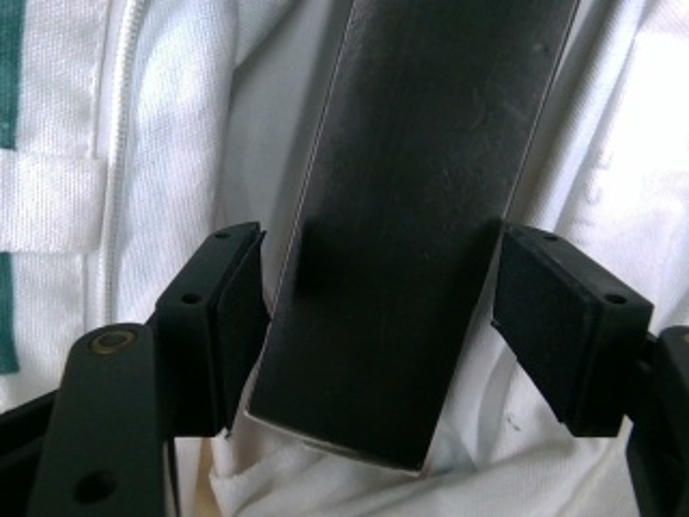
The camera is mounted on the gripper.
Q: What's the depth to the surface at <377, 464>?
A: Around 0.123 metres.
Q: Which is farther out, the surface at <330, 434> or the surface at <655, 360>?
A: The surface at <330, 434>.
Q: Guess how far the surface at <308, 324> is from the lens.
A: Around 0.118 metres.
